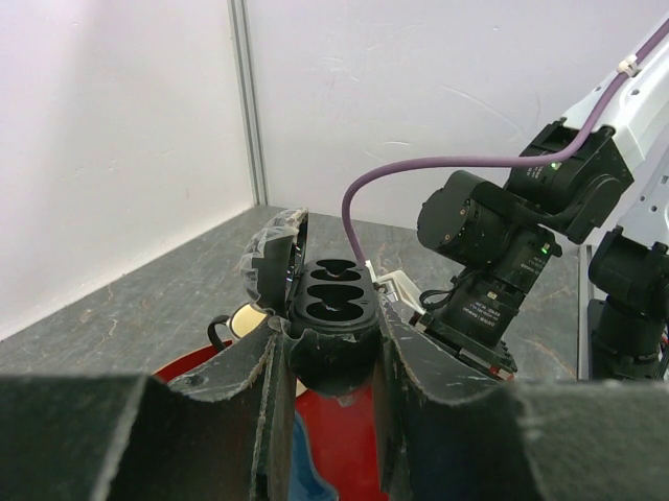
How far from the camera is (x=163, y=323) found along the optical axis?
584 mm

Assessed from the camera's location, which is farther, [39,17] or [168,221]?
[168,221]

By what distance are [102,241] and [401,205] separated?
57.4 centimetres

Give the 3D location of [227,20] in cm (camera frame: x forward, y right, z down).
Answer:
(85.5, -23.9, -48.9)

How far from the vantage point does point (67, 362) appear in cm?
51.4

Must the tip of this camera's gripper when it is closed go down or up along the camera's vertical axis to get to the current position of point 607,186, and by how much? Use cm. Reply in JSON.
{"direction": "up", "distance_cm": 6.8}

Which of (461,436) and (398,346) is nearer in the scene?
(461,436)

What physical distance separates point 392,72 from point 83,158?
56.2 centimetres

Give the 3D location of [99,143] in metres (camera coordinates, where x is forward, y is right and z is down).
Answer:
(0.667, -0.396, -0.179)

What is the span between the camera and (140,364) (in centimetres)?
50.7

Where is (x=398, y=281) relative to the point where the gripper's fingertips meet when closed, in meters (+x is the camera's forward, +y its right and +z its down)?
(0.230, 0.055, 0.008)

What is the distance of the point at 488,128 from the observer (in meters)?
0.741

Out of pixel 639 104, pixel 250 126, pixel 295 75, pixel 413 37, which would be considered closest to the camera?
pixel 639 104

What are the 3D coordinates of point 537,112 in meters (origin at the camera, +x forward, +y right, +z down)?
(0.696, 0.338, -0.240)

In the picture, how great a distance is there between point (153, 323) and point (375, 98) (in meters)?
0.579

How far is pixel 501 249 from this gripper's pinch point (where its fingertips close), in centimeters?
21.6

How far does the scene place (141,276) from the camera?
71.1 centimetres

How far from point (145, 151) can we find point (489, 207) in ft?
2.168

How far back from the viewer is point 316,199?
0.980 metres

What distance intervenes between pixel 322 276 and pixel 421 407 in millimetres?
82

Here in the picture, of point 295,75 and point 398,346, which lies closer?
point 398,346

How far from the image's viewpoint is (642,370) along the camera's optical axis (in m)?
0.459

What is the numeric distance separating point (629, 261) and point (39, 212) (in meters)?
0.780

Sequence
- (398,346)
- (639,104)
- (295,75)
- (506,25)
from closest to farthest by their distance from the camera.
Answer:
(398,346), (639,104), (506,25), (295,75)

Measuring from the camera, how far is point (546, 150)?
34.4 centimetres

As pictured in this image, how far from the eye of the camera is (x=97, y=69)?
642 millimetres

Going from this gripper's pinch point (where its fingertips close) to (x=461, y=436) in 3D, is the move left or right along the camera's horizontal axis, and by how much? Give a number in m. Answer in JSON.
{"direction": "right", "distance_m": 0.016}
